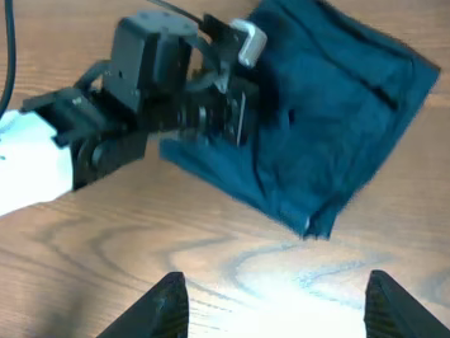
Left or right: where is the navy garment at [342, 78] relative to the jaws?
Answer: right
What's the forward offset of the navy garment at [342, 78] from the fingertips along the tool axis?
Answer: ~43.4 cm
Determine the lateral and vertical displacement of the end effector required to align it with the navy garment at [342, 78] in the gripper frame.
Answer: right 8.1 cm, down 5.7 cm
